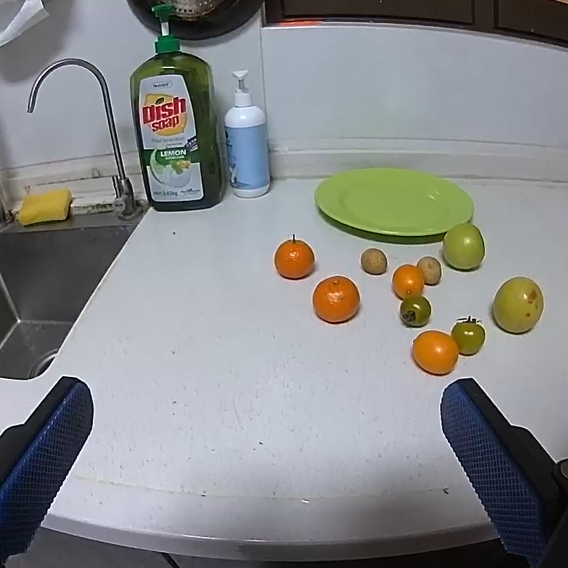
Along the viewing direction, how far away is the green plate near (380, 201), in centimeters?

57.7 centimeters

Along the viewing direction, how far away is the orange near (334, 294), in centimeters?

35.9 centimeters

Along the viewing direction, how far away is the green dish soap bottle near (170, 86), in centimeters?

50.6 centimeters

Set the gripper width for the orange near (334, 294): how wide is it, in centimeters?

4.1 centimeters

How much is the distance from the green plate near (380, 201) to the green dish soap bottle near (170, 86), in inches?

12.9 inches

